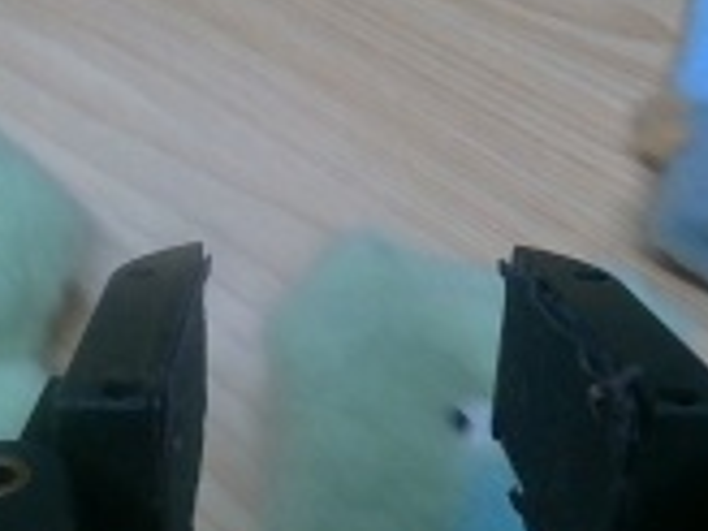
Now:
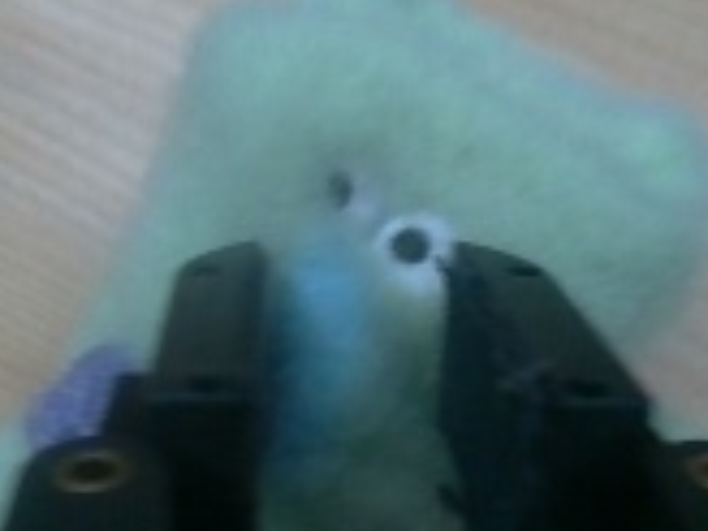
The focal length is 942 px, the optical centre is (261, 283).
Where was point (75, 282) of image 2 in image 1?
out of view
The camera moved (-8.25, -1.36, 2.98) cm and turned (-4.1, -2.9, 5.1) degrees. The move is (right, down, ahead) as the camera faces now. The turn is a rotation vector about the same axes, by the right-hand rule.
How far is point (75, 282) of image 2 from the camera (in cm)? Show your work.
Same point in image 1: out of view, so can't triangulate
Depth by eye ≈ 16.1 cm
